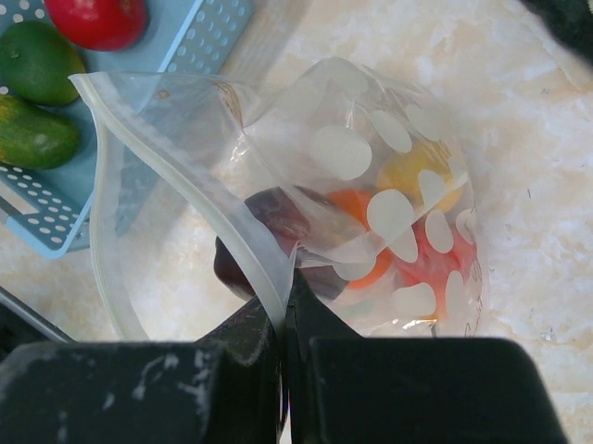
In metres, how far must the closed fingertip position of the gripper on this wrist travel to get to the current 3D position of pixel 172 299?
0.260

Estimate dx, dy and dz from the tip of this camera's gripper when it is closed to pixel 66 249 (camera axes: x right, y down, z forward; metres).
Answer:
(-0.187, 0.000, 0.149)

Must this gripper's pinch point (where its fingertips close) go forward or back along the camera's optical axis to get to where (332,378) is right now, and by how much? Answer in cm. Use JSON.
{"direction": "back", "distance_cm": 11.6}

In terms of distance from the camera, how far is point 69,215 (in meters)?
0.360

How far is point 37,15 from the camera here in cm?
36.3

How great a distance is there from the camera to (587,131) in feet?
0.929

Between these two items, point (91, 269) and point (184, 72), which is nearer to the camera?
point (184, 72)

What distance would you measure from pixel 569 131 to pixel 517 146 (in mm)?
39

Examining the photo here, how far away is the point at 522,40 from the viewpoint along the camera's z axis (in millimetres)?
290

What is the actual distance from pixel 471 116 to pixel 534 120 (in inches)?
1.90

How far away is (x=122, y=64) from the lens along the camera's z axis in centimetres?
37.2

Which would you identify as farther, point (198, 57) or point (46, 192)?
point (46, 192)

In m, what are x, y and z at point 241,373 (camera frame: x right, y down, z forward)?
(-0.006, 0.017, 0.040)

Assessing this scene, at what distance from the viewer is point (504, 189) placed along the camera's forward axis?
299 millimetres

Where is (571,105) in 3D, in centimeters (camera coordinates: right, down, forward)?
(21.8, -9.5, 28.5)

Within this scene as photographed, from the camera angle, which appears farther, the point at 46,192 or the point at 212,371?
the point at 46,192

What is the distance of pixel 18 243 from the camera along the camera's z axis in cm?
41.5

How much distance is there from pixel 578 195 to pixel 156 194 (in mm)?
378

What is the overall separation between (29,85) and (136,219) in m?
0.156

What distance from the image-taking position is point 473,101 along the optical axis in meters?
0.301

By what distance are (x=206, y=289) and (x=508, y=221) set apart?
282 mm

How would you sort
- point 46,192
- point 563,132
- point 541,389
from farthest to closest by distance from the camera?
point 46,192 > point 563,132 > point 541,389

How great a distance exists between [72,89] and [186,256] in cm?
20.1

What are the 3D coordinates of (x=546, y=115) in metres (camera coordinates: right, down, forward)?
(0.201, -0.089, 0.289)

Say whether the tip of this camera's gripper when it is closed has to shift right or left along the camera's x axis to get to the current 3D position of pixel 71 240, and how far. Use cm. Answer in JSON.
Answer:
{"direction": "left", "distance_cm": 18.2}

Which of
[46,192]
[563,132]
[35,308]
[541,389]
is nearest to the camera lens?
[541,389]

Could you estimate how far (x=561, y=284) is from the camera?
29.2 cm
